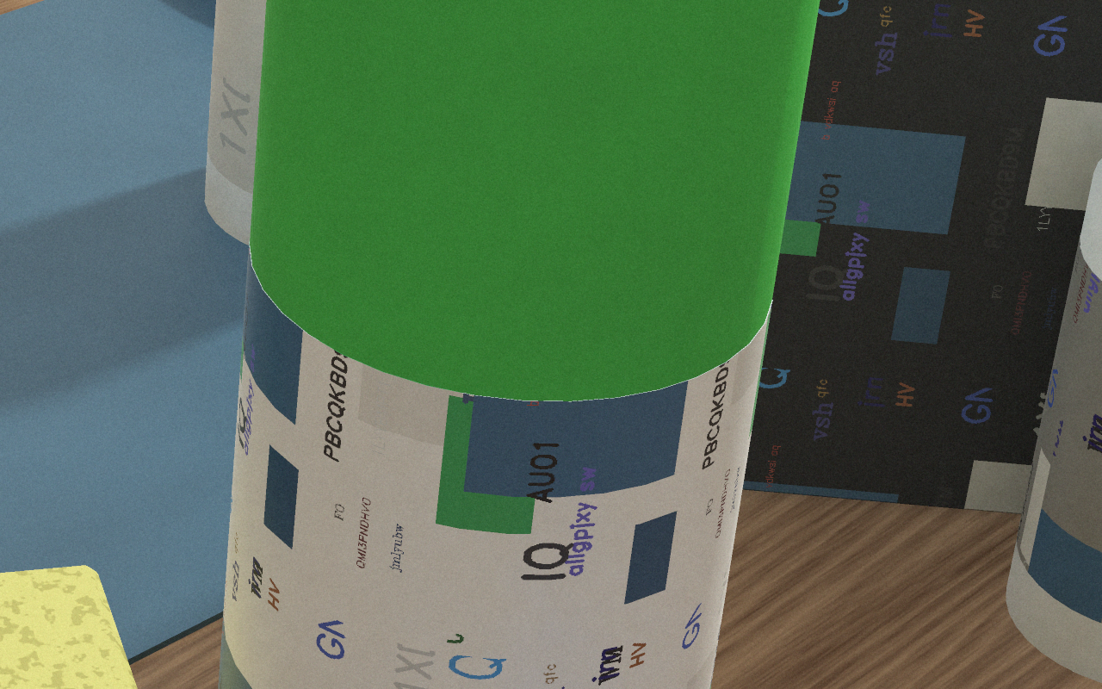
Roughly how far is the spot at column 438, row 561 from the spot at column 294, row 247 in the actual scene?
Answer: 5.6 cm
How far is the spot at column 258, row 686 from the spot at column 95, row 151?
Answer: 34.9 cm
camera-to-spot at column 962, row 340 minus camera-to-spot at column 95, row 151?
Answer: -13.0 cm
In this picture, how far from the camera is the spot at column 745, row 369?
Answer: 56.9 cm
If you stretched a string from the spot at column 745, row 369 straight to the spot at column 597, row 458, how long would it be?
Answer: 3.2 cm
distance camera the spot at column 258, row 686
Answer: 59.7 cm
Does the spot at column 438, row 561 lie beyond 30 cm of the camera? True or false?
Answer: True
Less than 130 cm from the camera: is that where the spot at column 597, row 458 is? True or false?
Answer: True
